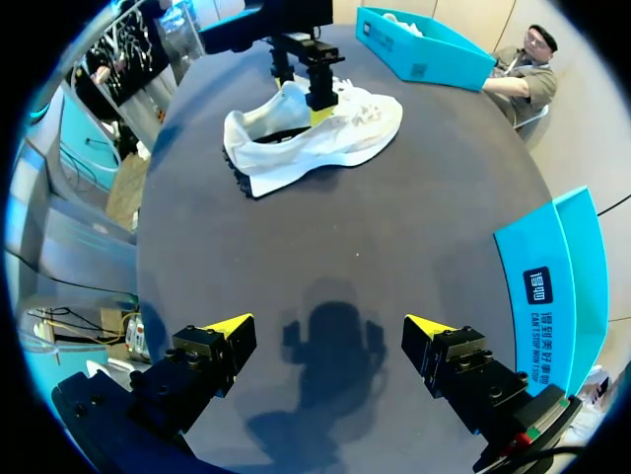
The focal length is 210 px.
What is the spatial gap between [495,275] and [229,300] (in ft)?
1.353

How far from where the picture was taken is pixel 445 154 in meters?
0.314

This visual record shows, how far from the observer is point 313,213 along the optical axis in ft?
0.937

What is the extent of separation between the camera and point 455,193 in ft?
0.963

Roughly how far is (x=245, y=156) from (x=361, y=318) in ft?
0.809

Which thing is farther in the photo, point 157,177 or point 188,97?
point 188,97

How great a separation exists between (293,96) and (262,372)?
37.5cm

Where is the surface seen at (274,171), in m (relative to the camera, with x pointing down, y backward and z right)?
(-0.096, -0.261, -0.074)

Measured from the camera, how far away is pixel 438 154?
0.313 meters

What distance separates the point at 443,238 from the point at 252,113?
32.4 cm

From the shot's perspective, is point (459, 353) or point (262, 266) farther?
point (262, 266)

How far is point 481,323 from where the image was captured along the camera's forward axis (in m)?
0.240

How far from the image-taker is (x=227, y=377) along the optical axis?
0.238 ft

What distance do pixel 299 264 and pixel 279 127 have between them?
197 mm

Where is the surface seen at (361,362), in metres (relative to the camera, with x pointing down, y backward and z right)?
(0.155, -0.235, 0.041)

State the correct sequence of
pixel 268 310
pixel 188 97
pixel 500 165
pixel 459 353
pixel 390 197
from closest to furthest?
pixel 459 353 → pixel 268 310 → pixel 390 197 → pixel 500 165 → pixel 188 97

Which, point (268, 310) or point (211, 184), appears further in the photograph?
point (211, 184)

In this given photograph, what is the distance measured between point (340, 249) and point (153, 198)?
1.261 ft

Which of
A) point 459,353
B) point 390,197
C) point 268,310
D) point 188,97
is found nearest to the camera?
point 459,353

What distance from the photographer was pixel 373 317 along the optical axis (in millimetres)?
250

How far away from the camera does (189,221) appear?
28.6 cm

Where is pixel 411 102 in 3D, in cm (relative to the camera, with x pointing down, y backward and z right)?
(-30.6, -35.1, 17.9)

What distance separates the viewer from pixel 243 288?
0.854 ft
